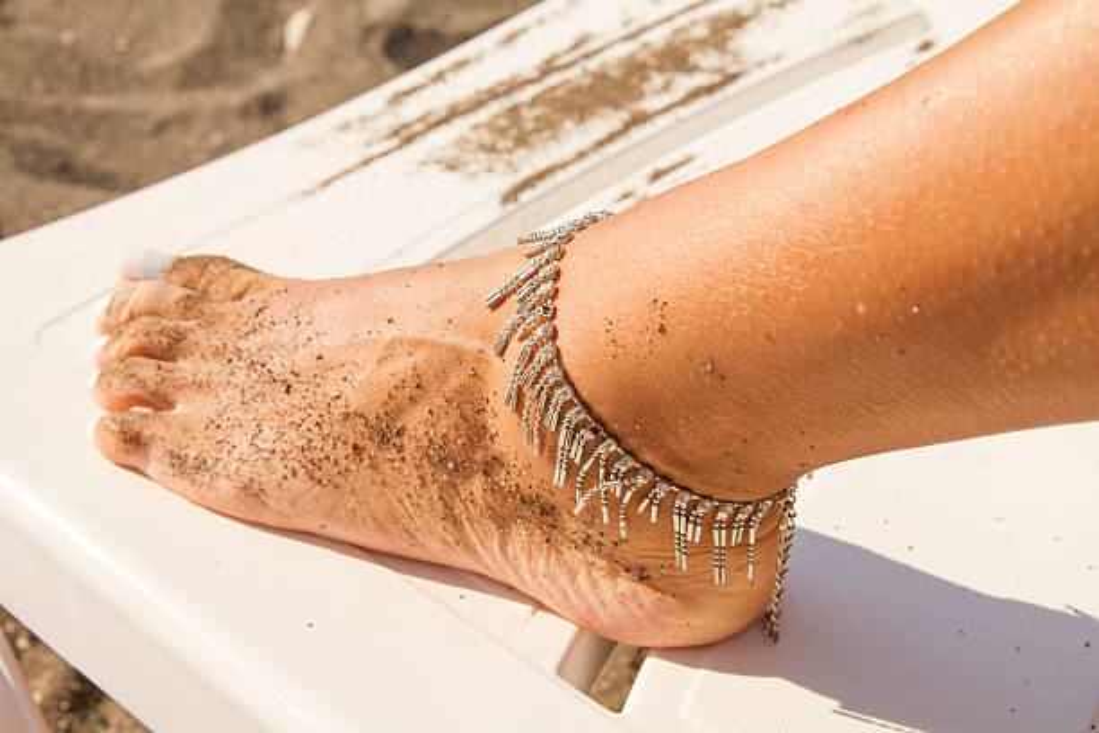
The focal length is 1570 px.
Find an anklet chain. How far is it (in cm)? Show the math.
Location: (604, 446)
Endpoints: (496, 291), (776, 640)
Size in pixels = √((776 − 496)² + (640 − 291)²) = 447 px
Physical size ≈ 13.0 cm
Depth = focal length × physical size ÷ size in pixels = 1570 × 13.0 ÷ 447 = 45.7 cm
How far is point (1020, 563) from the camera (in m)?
0.475
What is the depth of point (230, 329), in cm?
54.4
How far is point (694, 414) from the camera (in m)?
0.434
